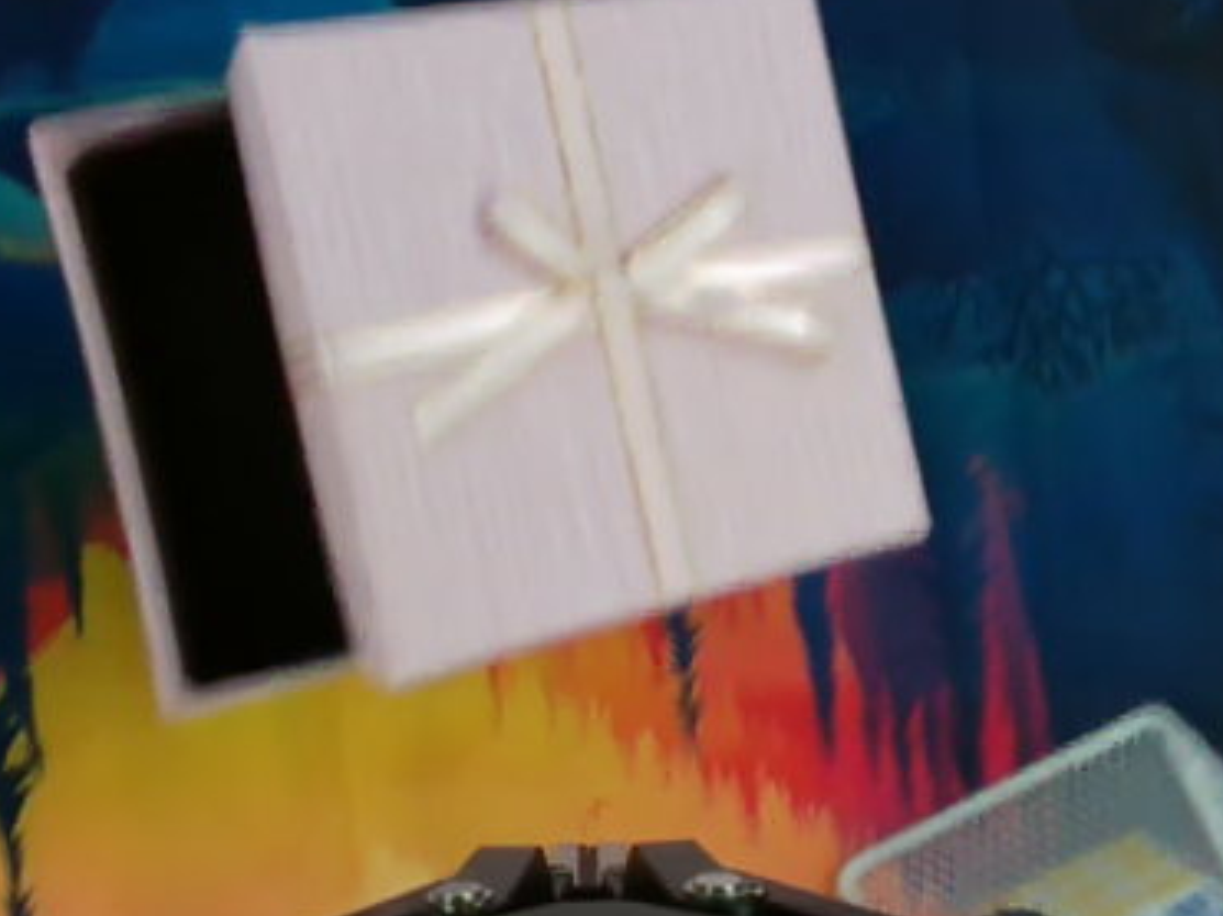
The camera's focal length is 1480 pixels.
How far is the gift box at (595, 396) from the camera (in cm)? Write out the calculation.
True size ≈ 15.3 cm
Endpoints: (508, 1), (644, 615)
Size in pixels = √((644 - 508)² + (615 - 1)²) = 629 px
Depth = focal length × true size / size in pixels = 1480 × 15.3 / 629 = 36.0 cm
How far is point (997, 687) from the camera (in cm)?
45.1
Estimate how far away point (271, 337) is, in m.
0.385
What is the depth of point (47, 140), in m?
0.367
